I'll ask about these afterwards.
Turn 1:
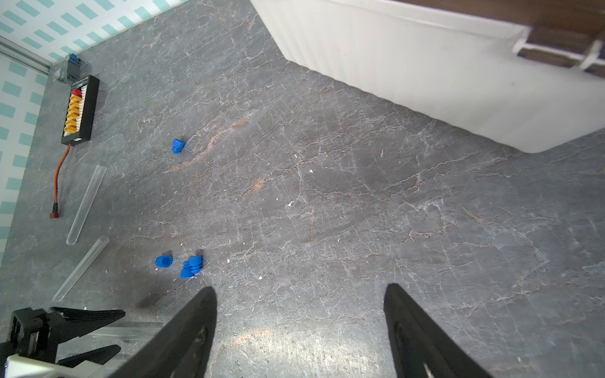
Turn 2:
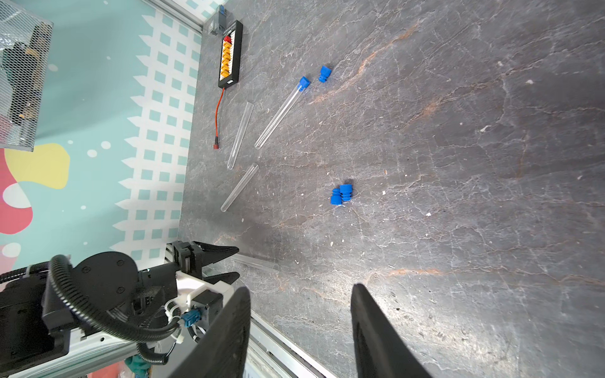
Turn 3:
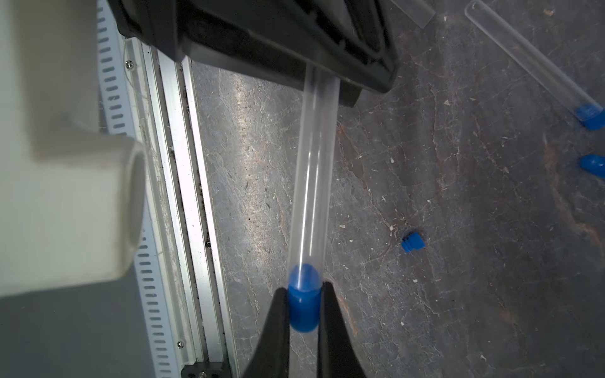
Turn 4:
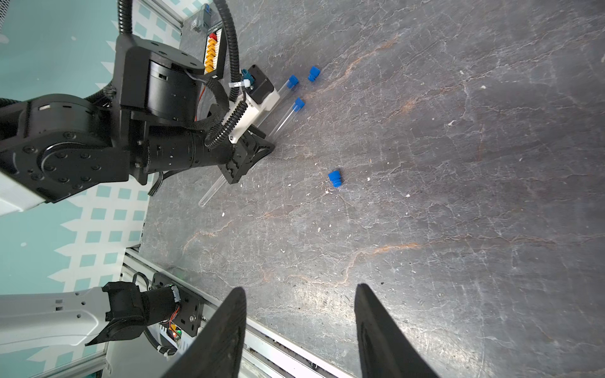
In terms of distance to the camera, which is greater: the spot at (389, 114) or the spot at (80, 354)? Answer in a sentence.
The farther one is the spot at (80, 354).
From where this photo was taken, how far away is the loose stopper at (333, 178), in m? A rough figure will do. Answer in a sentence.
It's about 0.31 m away.
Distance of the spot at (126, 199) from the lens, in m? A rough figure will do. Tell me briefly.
Depth: 0.66 m.
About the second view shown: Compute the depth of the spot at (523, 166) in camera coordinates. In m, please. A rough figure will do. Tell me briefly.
Estimated at 0.19 m.
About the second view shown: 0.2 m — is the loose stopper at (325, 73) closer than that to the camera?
nope
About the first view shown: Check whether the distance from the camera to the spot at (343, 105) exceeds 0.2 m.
yep
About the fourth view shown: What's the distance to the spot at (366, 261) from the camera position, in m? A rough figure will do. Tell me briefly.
Roughly 0.28 m from the viewpoint.
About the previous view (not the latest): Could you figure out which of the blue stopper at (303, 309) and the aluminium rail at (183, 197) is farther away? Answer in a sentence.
The aluminium rail is the more distant one.
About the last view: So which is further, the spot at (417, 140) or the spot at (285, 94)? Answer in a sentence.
The spot at (285, 94) is further.
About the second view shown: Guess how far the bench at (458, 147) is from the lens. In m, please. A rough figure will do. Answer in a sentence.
That's 0.22 m.
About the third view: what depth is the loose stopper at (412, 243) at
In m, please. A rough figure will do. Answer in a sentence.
That's 0.23 m.
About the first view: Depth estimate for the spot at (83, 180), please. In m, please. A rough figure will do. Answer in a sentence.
The camera is 0.44 m from the spot at (83, 180).
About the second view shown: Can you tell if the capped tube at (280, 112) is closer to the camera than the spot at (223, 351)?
nope
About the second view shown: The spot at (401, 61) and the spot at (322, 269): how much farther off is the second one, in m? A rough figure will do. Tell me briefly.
Roughly 0.05 m farther from the camera.
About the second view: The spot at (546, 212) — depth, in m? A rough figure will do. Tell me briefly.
0.18 m, roughly.
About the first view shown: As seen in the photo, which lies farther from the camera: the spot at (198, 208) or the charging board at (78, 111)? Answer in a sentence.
The charging board at (78, 111) is farther.
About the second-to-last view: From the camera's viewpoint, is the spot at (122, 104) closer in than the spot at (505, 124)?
nope
